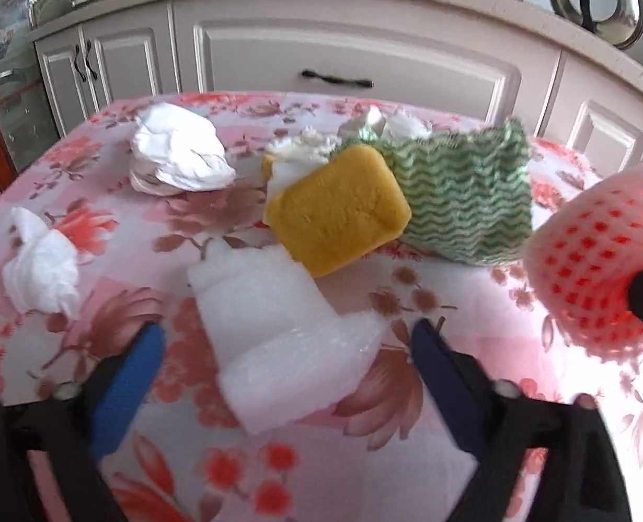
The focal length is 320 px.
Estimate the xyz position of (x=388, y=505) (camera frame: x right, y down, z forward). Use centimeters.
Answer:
(3.0, 10.1, 10.3)

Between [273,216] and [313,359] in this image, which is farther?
[273,216]

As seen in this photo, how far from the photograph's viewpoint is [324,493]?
0.106 m

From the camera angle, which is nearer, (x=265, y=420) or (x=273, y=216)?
(x=265, y=420)

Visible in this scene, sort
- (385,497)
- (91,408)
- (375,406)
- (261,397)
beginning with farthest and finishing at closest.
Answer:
(375,406), (385,497), (261,397), (91,408)

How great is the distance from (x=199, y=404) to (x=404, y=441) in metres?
0.091

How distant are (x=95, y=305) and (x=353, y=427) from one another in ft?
0.500

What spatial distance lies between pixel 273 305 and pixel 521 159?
125 mm

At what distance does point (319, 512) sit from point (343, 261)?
118 mm

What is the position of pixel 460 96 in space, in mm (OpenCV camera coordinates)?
(230, -255, 434)

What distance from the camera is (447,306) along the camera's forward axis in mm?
173

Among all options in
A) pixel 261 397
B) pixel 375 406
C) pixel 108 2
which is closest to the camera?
pixel 261 397

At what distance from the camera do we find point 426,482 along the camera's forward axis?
0.360 feet

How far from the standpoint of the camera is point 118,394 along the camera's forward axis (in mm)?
73

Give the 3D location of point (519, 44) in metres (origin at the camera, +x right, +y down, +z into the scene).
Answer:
(0.308, -0.309, 0.330)

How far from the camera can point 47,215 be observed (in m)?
0.199

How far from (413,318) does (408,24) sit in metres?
0.446

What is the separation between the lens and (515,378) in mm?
143

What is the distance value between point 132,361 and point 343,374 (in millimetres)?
67

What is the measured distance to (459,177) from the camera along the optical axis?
0.439ft

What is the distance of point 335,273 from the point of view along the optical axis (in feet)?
0.607

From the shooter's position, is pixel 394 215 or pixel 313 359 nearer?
pixel 313 359

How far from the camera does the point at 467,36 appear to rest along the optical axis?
35.8cm
